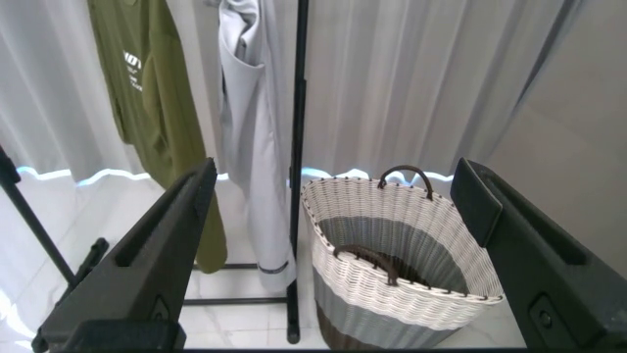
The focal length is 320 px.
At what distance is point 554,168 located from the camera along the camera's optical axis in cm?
112.8

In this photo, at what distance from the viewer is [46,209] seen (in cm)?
131.1

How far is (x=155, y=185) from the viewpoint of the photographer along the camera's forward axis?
149.3cm

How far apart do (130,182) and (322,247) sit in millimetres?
1176

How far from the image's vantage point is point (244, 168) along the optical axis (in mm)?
627

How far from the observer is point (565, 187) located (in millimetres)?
1079

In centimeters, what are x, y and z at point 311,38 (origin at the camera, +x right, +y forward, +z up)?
(0.2, 123.8, 54.1)

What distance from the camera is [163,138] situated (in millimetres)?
584

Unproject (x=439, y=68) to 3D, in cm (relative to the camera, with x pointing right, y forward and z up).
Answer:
(54.9, 134.0, 46.2)

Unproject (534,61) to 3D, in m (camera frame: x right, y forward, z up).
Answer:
(0.999, 1.390, 0.514)

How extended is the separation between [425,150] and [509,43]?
583mm

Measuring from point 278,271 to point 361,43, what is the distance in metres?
0.95

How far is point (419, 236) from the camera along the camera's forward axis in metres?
0.96

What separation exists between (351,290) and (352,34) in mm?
973

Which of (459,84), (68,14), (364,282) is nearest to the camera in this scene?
(364,282)

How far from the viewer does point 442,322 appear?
67.8 cm

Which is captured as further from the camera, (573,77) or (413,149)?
(413,149)

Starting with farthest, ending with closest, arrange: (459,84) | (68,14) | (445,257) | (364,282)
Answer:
(459,84) → (68,14) → (445,257) → (364,282)

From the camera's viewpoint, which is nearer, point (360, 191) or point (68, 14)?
point (360, 191)

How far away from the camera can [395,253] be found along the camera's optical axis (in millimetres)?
1046

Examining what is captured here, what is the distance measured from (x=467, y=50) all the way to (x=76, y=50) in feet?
5.18

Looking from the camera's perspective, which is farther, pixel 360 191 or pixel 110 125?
pixel 110 125

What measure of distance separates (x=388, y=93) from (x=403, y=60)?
0.495ft
